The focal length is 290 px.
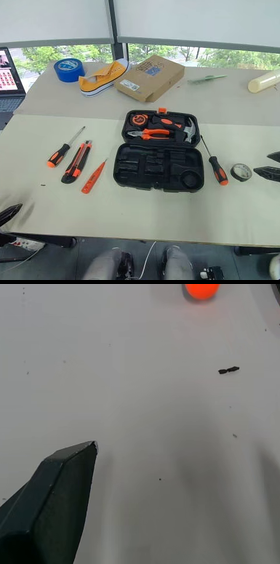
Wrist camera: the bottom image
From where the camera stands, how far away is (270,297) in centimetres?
16.6

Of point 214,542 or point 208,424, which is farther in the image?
point 208,424

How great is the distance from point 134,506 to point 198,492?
2.8cm

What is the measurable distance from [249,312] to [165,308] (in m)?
0.049

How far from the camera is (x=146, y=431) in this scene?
137mm

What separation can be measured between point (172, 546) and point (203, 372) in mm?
87

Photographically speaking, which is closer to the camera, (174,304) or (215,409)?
(215,409)

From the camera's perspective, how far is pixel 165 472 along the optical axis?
0.127 m

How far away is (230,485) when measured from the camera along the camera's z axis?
0.396 ft

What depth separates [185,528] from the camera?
0.376ft

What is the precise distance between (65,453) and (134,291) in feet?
0.435

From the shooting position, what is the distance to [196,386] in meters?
0.146

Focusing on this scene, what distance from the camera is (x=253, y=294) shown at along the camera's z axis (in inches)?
6.66

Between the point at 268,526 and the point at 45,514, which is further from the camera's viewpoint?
the point at 268,526

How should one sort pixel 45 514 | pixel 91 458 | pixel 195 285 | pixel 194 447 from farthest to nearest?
pixel 195 285, pixel 194 447, pixel 91 458, pixel 45 514

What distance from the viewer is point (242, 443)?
12.9 cm

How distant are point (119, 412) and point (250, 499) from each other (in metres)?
0.073

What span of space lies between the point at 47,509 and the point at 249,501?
8.5 cm

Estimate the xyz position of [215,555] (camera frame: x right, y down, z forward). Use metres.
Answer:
(0.029, 0.051, 0.108)

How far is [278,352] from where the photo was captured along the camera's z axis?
15.0 cm

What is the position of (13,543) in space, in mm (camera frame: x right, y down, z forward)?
(-26, 25, 60)

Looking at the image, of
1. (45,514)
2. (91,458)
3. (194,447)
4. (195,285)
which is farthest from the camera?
(195,285)

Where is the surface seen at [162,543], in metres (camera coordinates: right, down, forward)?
(0.009, 0.048, 0.113)
